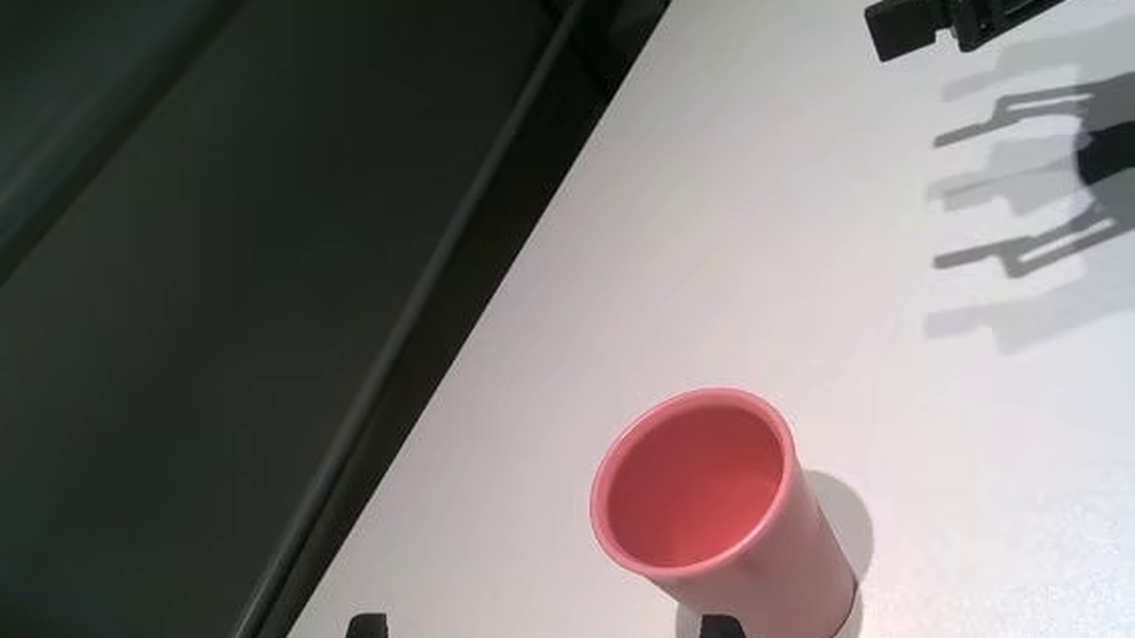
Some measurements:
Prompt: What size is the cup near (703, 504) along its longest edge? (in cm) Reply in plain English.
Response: Along its longest axis, the cup near (703, 504) measures 9.5 centimeters.

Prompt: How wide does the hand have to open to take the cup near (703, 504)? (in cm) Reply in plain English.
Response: To fit around the cup near (703, 504), the fingers should spread 5.8 centimeters.

